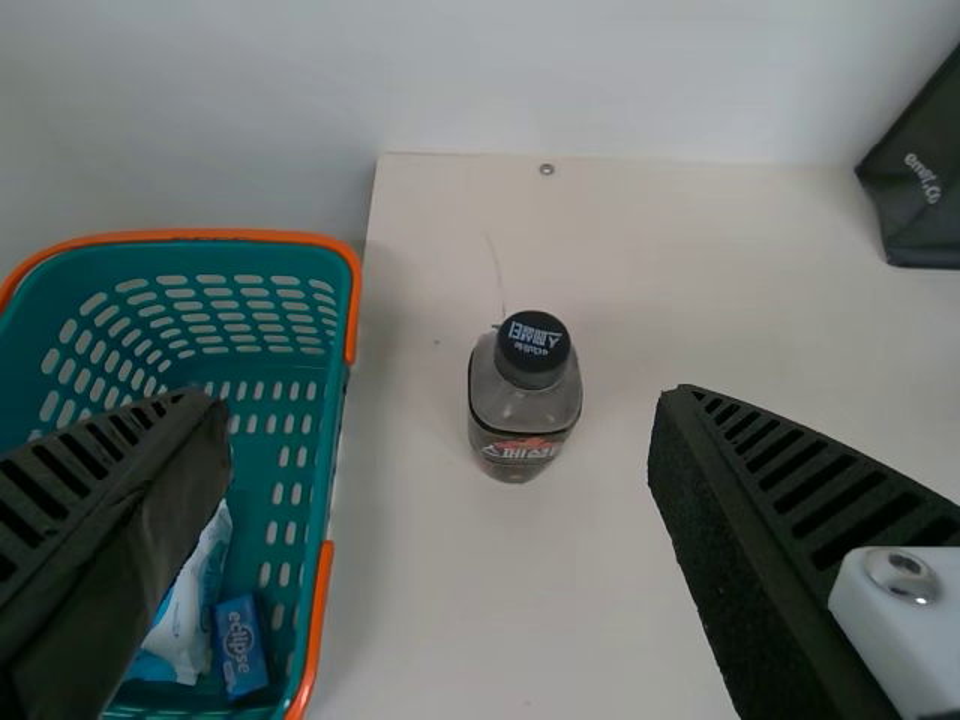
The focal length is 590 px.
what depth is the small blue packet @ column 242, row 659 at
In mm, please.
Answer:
Somewhere near 480 mm.
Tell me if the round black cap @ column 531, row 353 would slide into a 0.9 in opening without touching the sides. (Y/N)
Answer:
N
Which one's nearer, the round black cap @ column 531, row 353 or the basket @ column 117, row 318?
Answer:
The round black cap.
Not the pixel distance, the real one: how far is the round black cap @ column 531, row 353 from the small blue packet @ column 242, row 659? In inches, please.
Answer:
They're about 15.1 in apart.
